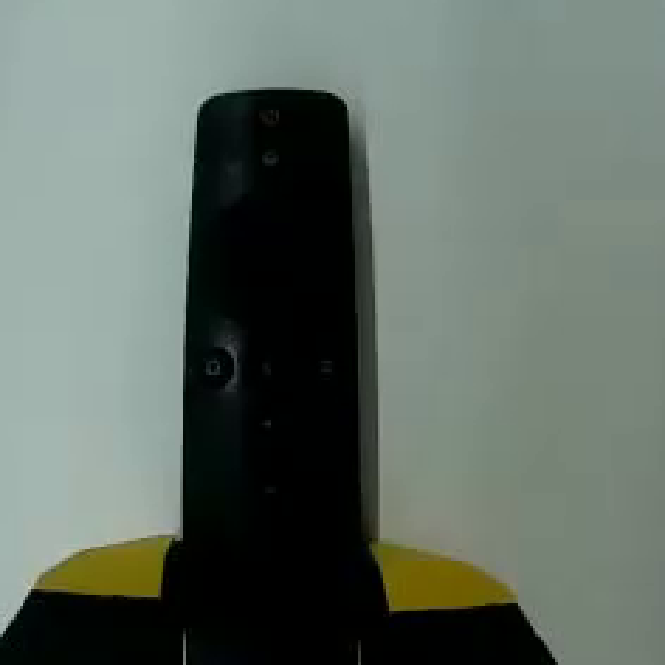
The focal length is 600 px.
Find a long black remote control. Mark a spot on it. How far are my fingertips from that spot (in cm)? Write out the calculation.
Where the fingertips would meet: pixel (267, 476), depth ~ 12.4 cm
Long black remote control: pixel (269, 545), depth ~ 10.7 cm
Ahead = object depth - fingertip depth = 10.7 - 12.4 = -1.7 cm
Right of the fingertips ~ 0.1 cm
Down from the fingertips ~ 0.8 cm
Distance = sqrt(ahead**2 + right**2 + down**2) = sqrt((-1.7)**2 + 0.1**2 + 0.8**2) = 1.9 cm
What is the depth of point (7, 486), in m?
0.134
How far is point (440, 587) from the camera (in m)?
0.082
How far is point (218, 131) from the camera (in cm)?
13.5
